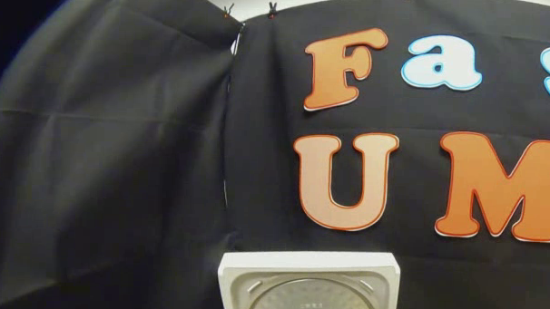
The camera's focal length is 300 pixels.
From the camera's point of view, is pixel column 408, row 220 more than 16 in away? Reply YES or NO. Answer: YES
Tell me how far it is between pixel column 201, row 300 and pixel column 264, row 32. Use inches. Answer: 47.9 in
camera to pixel column 305, row 100 distance pls
Use inches. Answer: 40.4 in
Depth estimate for pixel column 455, row 21, please. Use inches. Answer: 30.2 in
